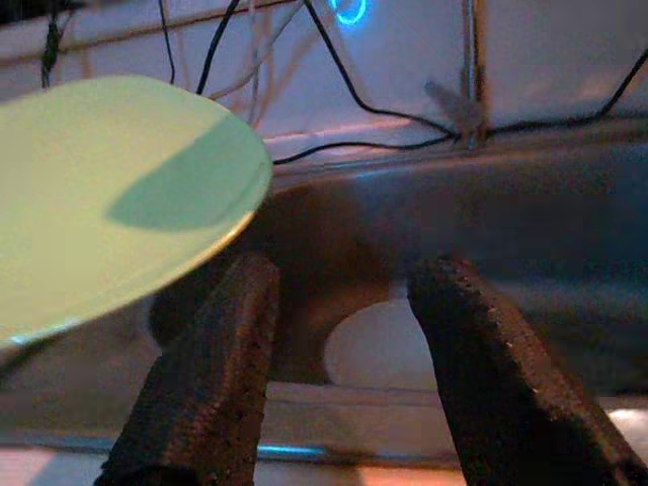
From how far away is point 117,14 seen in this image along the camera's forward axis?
1.679 feet

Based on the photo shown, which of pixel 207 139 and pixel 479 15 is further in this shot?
pixel 479 15

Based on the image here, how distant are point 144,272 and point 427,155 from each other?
38.1cm

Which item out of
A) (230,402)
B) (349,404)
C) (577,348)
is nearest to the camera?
(230,402)

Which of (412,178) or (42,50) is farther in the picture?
(42,50)

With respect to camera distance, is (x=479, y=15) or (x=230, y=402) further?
(x=479, y=15)

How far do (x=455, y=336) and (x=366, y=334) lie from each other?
0.307 m

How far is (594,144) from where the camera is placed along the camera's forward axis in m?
0.413

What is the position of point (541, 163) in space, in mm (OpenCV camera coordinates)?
(227, -77, 424)

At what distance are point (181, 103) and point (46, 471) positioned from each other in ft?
0.743

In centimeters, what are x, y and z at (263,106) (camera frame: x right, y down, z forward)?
(-8.1, -17.6, 54.7)

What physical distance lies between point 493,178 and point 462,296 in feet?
1.309

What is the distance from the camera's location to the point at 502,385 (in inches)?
2.55

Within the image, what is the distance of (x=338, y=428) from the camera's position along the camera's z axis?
119 millimetres

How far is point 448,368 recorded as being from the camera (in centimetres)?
8.5

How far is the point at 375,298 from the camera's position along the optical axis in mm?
489

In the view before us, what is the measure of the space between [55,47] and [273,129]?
1.002 ft

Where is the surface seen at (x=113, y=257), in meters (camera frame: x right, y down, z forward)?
(-0.090, 0.009, 0.174)

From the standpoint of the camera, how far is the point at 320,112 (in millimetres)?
540

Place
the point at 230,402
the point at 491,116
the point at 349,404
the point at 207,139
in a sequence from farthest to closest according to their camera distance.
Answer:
the point at 491,116 → the point at 207,139 → the point at 349,404 → the point at 230,402

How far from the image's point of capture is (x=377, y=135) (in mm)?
527

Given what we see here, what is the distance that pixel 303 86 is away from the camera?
52.6cm

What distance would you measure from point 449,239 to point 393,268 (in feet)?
0.240
